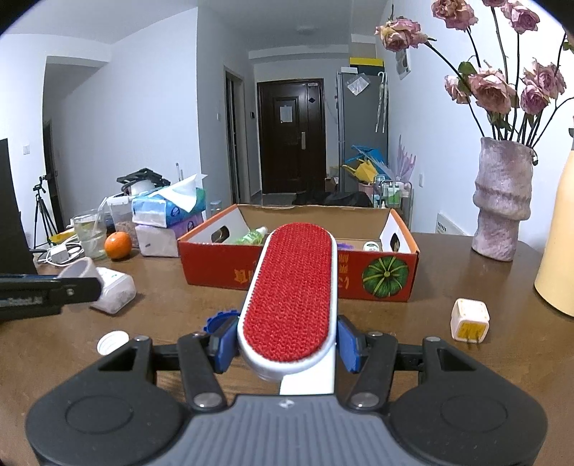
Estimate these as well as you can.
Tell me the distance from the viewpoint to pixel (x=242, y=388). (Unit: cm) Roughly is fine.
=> around 22 cm
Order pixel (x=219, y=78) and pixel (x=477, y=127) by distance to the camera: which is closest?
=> pixel (x=477, y=127)
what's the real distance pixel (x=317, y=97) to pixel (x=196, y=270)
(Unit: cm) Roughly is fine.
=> around 461 cm
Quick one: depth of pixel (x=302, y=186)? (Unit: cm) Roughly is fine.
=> around 471 cm
